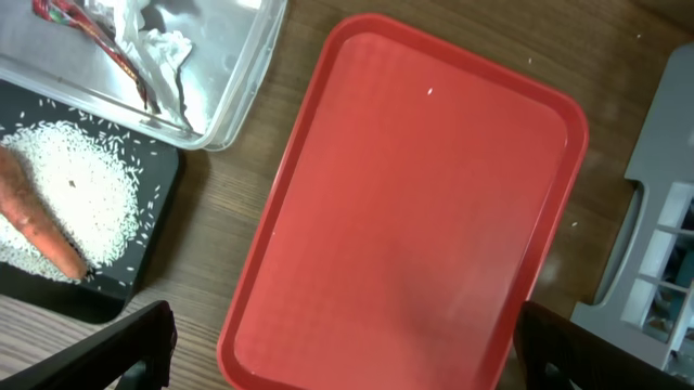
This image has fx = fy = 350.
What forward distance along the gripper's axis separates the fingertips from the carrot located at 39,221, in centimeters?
20.6
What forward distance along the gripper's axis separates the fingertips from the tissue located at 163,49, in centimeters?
28.6
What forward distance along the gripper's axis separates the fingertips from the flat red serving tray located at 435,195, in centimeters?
26.9
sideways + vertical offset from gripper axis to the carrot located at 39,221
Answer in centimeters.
left: 28.4 / down: 9.1
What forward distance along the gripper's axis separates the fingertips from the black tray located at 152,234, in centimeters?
22.1
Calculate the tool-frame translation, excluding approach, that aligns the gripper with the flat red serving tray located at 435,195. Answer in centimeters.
right: 9.4 / down: 9.4
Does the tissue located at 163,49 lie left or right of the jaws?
left
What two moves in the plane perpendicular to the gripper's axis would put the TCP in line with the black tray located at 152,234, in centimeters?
left: 19.2 / down: 11.4
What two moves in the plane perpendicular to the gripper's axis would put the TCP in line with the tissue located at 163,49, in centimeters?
left: 17.4 / up: 5.1
